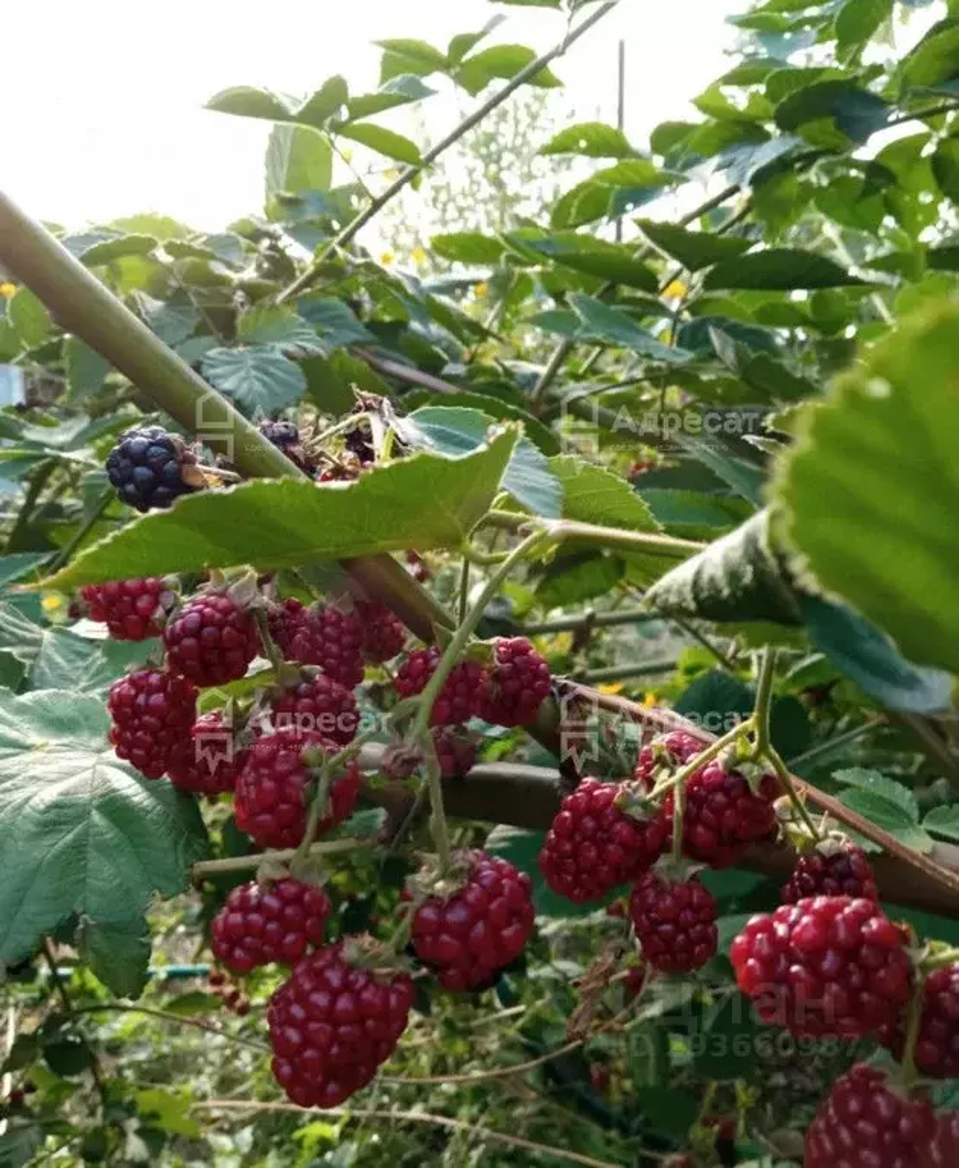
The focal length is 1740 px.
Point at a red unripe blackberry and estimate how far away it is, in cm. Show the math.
Position in the image: (825, 967)
Edges: (731, 955), (911, 978)
Apparent size = √((911 − 731)² + (978 − 955)²) = 181 px
Real size ≈ 2.9 cm
Distance from the camera = focal length × real size ÷ apparent size = 1740 × 2.9 ÷ 181 = 27.9 cm
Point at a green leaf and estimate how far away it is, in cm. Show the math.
Position in the image: (305, 521)
Edges: (54, 576), (501, 480)
Apparent size = √((501 − 54)² + (576 − 480)²) = 457 px
Real size ≈ 7.1 cm
Distance from the camera = focal length × real size ÷ apparent size = 1740 × 7.1 ÷ 457 = 27.0 cm
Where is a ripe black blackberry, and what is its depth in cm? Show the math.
Position in the image: (149, 468)
Edges: (108, 477), (195, 457)
Apparent size = √((195 − 108)² + (477 − 457)²) = 89 px
Real size ≈ 1.7 cm
Distance from the camera = focal length × real size ÷ apparent size = 1740 × 1.7 ÷ 89 = 33.2 cm
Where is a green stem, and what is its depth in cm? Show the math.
Position in the image: (764, 701)
Edges: (760, 757), (767, 644)
Apparent size = √((767 − 760)² + (757 − 644)²) = 113 px
Real size ≈ 1.9 cm
Distance from the camera = focal length × real size ÷ apparent size = 1740 × 1.9 ÷ 113 = 29.3 cm
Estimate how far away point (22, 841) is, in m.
0.350
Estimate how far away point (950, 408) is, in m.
0.196
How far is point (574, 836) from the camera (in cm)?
32.6
